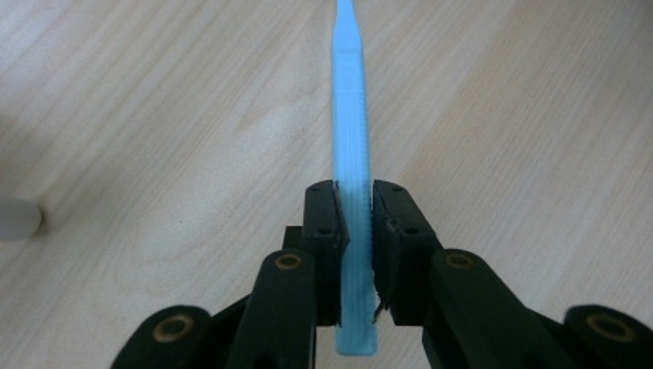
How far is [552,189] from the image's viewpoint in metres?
0.145

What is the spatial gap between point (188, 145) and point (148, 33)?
5.7cm

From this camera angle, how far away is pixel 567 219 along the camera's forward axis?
0.144 meters

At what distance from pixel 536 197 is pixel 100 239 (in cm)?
18.6

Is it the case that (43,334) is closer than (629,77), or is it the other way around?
(43,334)

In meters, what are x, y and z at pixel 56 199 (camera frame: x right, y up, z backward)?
(-0.113, -0.007, -0.139)

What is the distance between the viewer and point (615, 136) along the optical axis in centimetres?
15.0

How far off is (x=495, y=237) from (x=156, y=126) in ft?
0.504

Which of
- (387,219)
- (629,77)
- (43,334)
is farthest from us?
(629,77)

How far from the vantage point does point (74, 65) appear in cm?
14.8

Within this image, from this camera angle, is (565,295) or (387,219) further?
(565,295)

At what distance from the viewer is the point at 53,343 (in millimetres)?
131

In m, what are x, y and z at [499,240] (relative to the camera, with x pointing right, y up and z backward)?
(0.075, -0.024, -0.141)

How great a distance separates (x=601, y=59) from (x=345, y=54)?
130 millimetres

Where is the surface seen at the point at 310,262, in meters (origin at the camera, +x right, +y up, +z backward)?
(-0.003, -0.016, -0.068)

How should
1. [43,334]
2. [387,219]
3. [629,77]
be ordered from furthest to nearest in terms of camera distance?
[629,77]
[43,334]
[387,219]

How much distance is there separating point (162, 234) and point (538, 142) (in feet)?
0.552

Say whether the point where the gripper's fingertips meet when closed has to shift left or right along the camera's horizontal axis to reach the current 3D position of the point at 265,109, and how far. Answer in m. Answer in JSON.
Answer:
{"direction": "left", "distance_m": 0.037}

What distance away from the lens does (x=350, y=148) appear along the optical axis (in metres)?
0.099

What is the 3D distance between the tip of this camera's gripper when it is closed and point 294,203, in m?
0.037

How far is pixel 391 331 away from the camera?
0.435 ft

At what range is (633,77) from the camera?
154 millimetres

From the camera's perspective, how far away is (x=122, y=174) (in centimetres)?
14.1

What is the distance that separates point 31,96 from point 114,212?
0.215 feet

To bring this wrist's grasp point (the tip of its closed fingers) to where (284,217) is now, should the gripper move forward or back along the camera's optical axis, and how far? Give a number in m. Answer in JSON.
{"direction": "forward", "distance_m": 0.028}

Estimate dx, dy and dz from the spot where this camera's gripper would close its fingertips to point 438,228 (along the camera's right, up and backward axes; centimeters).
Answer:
(3.7, -1.2, -2.9)
